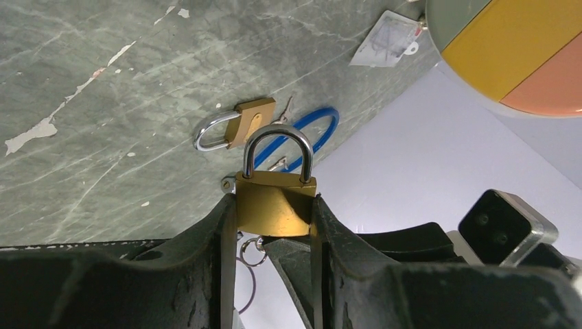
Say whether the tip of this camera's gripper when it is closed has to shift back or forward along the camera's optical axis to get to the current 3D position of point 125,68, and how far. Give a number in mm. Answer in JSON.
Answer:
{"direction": "forward", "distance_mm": 56}

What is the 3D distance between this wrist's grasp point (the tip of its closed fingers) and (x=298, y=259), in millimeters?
33

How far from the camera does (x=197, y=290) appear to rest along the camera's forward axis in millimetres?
69

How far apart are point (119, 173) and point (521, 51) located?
1.363ft

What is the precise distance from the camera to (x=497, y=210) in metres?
0.193

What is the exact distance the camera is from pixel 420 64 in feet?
2.185

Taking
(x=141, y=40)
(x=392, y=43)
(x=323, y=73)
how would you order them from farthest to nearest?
1. (x=392, y=43)
2. (x=323, y=73)
3. (x=141, y=40)

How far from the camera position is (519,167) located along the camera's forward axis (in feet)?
2.369

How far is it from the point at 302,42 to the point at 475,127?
64.8 cm

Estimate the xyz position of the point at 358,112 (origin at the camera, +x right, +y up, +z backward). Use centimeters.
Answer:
(14.7, 11.7, -63.9)

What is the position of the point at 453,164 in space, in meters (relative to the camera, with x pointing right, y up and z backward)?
(0.418, 0.004, -0.755)

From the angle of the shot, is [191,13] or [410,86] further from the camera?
[410,86]

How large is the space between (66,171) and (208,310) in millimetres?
233

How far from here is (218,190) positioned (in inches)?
18.65

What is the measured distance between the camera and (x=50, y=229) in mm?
285

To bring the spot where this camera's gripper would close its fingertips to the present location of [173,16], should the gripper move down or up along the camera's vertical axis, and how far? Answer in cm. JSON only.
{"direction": "up", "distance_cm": 11.9}

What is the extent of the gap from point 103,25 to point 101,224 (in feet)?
0.797

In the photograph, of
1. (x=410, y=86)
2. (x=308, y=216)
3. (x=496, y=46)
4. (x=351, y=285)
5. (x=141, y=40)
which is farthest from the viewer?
(x=410, y=86)

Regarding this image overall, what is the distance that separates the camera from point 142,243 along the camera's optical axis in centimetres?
44.1

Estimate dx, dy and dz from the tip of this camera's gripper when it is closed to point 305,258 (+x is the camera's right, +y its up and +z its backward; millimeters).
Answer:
(14, -31, -6)

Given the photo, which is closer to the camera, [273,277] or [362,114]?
[362,114]

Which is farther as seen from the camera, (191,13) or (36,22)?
(191,13)

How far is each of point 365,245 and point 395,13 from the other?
398 millimetres

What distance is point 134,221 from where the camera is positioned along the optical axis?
376 millimetres

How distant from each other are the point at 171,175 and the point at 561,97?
41.5 centimetres

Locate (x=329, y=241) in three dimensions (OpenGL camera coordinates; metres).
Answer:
(0.012, -0.022, -0.088)

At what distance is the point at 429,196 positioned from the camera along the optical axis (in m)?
0.750
